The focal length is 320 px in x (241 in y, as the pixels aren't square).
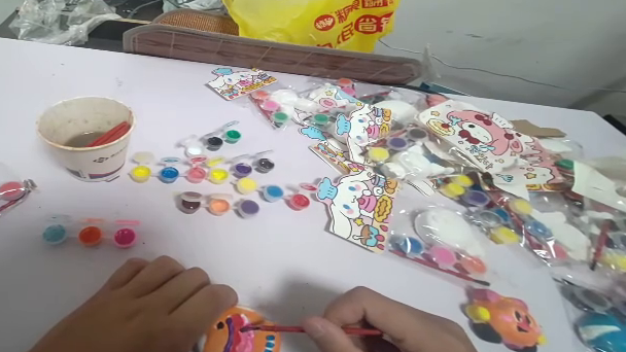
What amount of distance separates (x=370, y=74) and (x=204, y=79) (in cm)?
24.9

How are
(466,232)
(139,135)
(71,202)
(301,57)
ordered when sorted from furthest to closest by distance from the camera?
(301,57) → (466,232) → (139,135) → (71,202)

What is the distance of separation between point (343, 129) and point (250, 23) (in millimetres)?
310

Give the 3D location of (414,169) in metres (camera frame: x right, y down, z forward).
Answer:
(0.096, -0.014, 0.391)

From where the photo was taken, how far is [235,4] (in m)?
0.49

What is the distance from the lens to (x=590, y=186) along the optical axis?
450mm

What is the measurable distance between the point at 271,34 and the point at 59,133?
1.345 ft

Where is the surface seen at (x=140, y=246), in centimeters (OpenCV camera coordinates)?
(-13.5, 7.6, 25.5)

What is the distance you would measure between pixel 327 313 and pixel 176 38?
15.05 inches

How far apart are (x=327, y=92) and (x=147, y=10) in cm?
59.0

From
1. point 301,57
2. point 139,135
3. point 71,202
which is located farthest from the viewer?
point 301,57

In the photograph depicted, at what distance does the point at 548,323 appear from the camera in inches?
15.14

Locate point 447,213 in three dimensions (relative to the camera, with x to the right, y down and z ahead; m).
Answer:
(0.115, 0.038, 0.381)

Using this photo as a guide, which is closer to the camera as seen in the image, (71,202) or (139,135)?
(71,202)

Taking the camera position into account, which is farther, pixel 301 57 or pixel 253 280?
pixel 301 57

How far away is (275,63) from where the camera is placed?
1.434 ft

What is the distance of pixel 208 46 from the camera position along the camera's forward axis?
366 millimetres

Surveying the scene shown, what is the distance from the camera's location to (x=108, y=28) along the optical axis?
50.3 cm

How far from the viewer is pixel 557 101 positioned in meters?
1.59

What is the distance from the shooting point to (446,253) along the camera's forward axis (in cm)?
36.4

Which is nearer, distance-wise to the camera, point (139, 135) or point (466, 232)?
point (139, 135)

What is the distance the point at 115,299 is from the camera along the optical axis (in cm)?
20.0

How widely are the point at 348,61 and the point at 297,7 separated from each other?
0.554 feet
